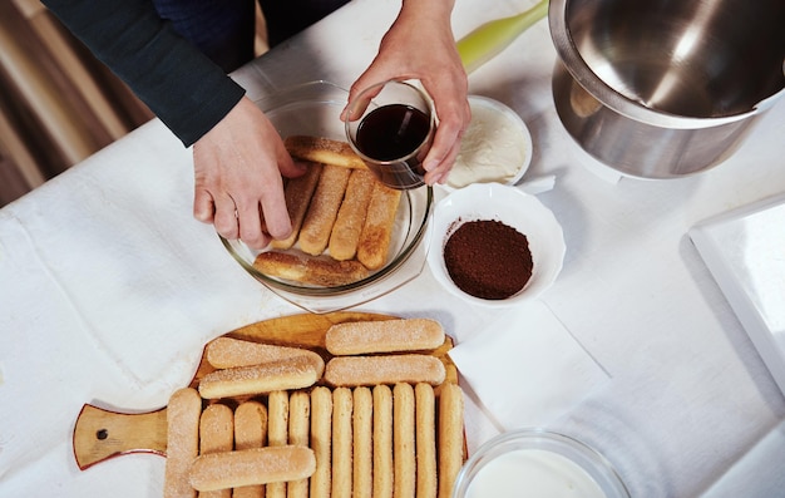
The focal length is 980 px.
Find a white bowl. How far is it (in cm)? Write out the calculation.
Pixel: (509, 216)
Edge pixels: (434, 215), (563, 254)
Size in the image = sqrt((563 - 434)**2 + (254 - 215)**2) = 135 px
True size ~ 12.2 cm
Distance = focal length * true size / size in the image = 980 * 12.2 / 135 = 88.6 cm
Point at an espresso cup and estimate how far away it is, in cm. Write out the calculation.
Pixel: (391, 132)
Edge pixels: (381, 83), (404, 188)
Size in the image = sqrt((404 - 381)**2 + (188 - 83)**2) = 107 px
True size ~ 9.3 cm
Distance = focal length * true size / size in the image = 980 * 9.3 / 107 = 85.2 cm
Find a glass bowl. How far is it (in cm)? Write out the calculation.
Pixel: (408, 220)
Edge pixels: (297, 87), (370, 300)
Size in the image = sqrt((370 - 297)**2 + (300 - 87)**2) = 225 px
True size ~ 20.9 cm
Distance = focal length * true size / size in the image = 980 * 20.9 / 225 = 91.0 cm
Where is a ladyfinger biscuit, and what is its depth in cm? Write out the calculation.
Pixel: (262, 378)
Edge pixels: (198, 388), (324, 366)
Size in the image = sqrt((324 - 198)**2 + (388 - 366)**2) = 128 px
True size ~ 11.3 cm
Distance = focal length * true size / size in the image = 980 * 11.3 / 128 = 86.5 cm
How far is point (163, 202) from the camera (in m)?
0.957
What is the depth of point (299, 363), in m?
0.872
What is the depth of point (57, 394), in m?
0.899
